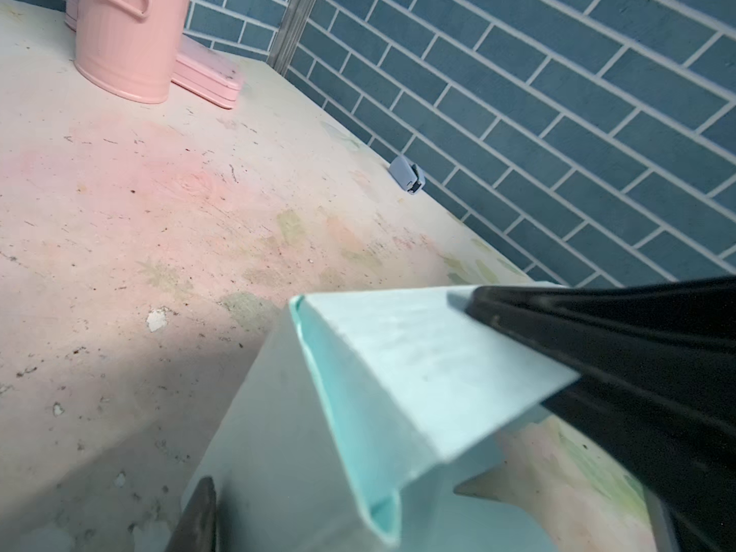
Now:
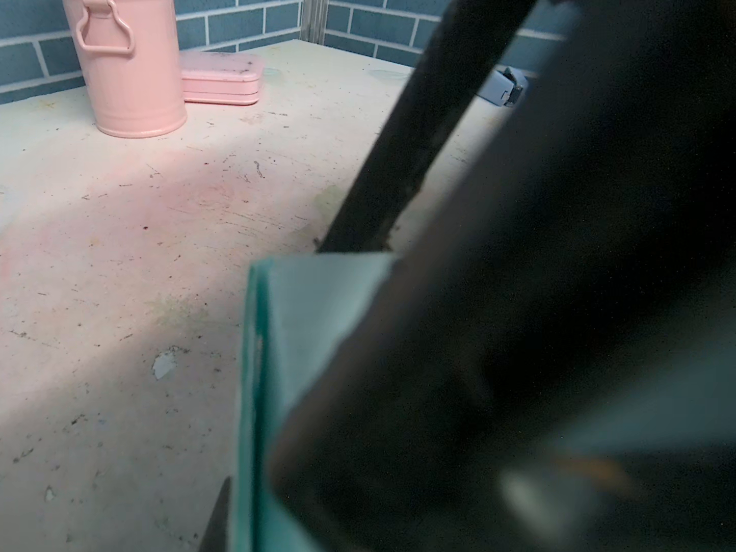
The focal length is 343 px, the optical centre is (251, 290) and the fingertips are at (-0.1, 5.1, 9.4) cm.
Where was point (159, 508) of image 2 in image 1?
[158, 433]
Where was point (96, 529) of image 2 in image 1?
[105, 442]
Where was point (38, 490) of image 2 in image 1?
[46, 404]
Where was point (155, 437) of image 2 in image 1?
[152, 378]
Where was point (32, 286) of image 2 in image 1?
[17, 212]
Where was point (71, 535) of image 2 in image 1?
[82, 444]
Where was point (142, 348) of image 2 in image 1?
[136, 301]
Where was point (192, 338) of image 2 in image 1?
[180, 304]
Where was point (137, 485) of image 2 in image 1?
[138, 413]
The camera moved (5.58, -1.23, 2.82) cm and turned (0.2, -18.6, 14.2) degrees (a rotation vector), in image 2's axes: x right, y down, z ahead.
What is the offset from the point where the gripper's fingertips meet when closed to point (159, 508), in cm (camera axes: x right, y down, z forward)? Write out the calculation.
Match in image 1: (158, 433)
Lens distortion: small
Corrected for the turn = (158, 433) rotated by (-0.2, 18.6, -14.2) degrees = (308, 436)
Parallax in x = 308 - 159 = 149 px
Pixels from centre = 308 - 251 = 57 px
Depth = (focal length * move right - pixels from centre * move ahead) / parallax = (343 * 5.58 - 57 * 2.82) / 149 = (1913.94 - 160.74) / 149 = 1753.2 / 149 = 11.8 cm
Right of the camera ~ -3.1 cm
Down from the camera ~ 7.0 cm
From the fingertips = (right, down, depth) - fingertips = (-3.1, 7.0, 11.8) - (-0.1, 5.1, 9.4) = (-3.0, 1.9, 2.4) cm
Would closing now pinch that exact spot? no
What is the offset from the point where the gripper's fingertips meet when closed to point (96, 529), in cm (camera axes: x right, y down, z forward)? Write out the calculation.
Match in image 1: (105, 442)
Lens distortion: small
Corrected for the turn = (105, 442) rotated by (-0.2, 18.6, -14.2) degrees = (261, 450)
Parallax in x = 261 - 96 = 165 px
Pixels from centre = 261 - 251 = 10 px
Depth = (focal length * move right - pixels from centre * move ahead) / parallax = (343 * 5.58 - 10 * 2.82) / 165 = (1913.94 - 28.2) / 165 = 1885.74 / 165 = 11.4 cm
Right of the camera ~ -5.1 cm
Down from the camera ~ 7.4 cm
From the fingertips = (right, down, depth) - fingertips = (-5.1, 7.4, 11.4) - (-0.1, 5.1, 9.4) = (-5.0, 2.3, 2.0) cm
Would closing now pinch that exact spot? no
